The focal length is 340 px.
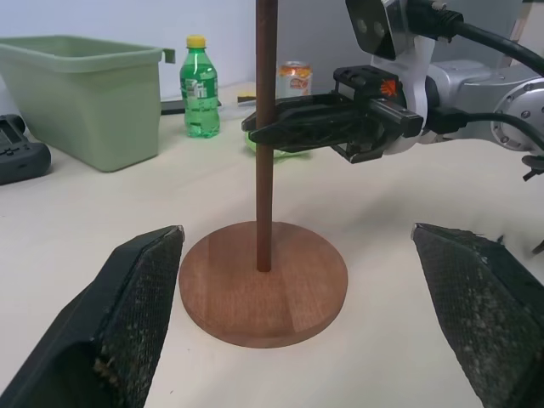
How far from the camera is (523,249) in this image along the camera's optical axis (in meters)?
0.335

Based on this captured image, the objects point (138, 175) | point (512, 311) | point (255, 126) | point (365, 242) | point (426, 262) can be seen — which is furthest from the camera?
point (138, 175)

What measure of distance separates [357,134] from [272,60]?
85 mm

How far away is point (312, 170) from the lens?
0.472m

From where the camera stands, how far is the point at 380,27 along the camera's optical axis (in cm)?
20.9

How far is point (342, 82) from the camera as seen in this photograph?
23.9 cm

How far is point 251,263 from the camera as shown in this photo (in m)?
0.288

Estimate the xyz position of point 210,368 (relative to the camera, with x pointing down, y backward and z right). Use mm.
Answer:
(108, -219, -41)

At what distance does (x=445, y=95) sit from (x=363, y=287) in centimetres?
16.5

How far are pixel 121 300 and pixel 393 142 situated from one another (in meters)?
0.219

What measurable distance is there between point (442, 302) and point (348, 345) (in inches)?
6.58

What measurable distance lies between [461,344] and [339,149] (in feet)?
0.635

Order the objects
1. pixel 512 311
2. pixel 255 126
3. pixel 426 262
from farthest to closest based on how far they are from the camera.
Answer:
pixel 255 126
pixel 426 262
pixel 512 311

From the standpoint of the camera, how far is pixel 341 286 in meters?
0.270

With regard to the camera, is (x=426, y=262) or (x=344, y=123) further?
(x=344, y=123)

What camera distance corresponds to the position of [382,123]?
222mm

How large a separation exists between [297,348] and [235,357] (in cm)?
4.2

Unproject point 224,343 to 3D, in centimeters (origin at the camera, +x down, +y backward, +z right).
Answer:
(9.8, -23.5, -3.3)

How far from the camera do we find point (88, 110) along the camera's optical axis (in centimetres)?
40.9

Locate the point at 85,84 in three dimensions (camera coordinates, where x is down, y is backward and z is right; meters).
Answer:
(-0.143, -0.389, -0.219)

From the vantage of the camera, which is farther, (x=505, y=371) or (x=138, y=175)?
(x=138, y=175)

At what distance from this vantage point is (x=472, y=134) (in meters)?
0.265

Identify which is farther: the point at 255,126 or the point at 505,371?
the point at 255,126
